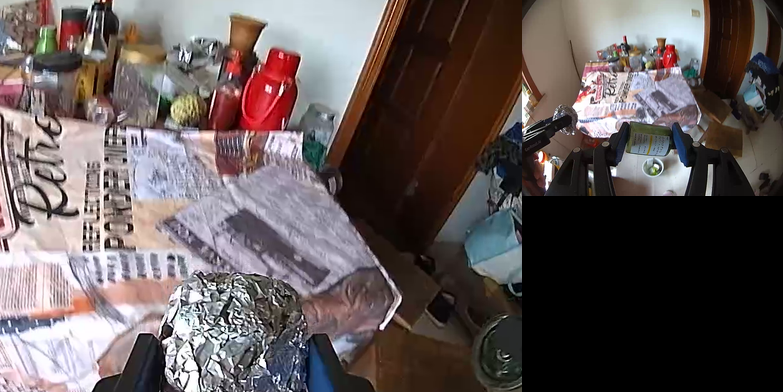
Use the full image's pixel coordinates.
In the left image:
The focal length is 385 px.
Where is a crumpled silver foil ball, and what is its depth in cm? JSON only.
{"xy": [234, 364], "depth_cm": 9.6}
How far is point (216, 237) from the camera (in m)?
0.531
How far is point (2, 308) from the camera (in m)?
0.363
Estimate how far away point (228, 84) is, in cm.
73.5
